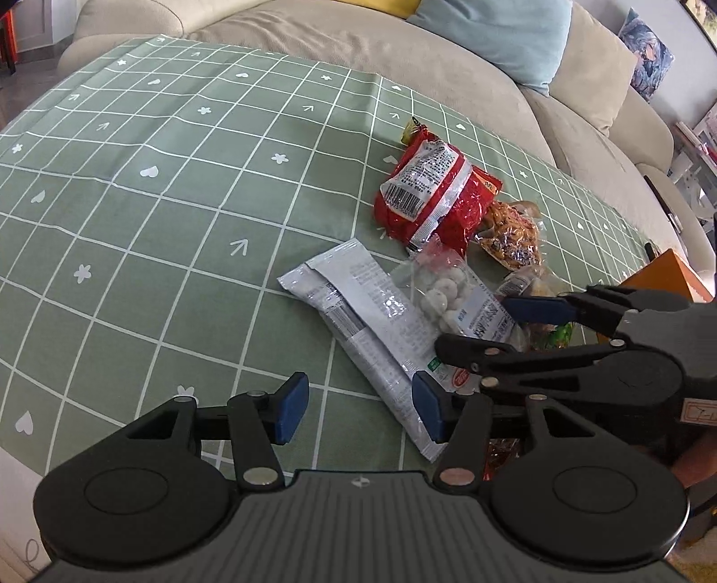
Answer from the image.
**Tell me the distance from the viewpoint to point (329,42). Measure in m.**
0.43 m

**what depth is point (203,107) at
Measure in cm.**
26 cm

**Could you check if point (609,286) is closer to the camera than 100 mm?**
No

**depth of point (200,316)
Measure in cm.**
17 cm

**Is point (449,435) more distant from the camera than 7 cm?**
Yes

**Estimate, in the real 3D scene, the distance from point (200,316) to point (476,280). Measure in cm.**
18 cm

